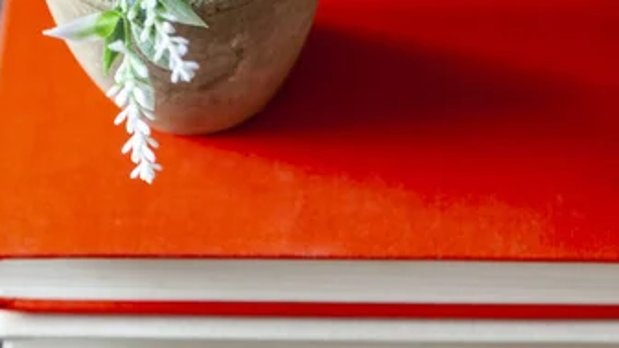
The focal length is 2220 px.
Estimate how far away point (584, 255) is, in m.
0.631
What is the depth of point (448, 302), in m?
0.647
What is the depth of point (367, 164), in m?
0.658
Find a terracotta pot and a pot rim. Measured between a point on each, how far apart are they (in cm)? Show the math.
Terracotta pot: pixel (220, 46), depth ≈ 61.2 cm
Pot rim: pixel (210, 0), depth ≈ 59.7 cm
Gap in the image plane ≈ 1.3 cm
Depth gap = 61.2 − 59.7 = 1.5 cm
Distance = √(gap in the image plane² + depth gap²) = √(1.3² + 1.5²) = 2.0 cm
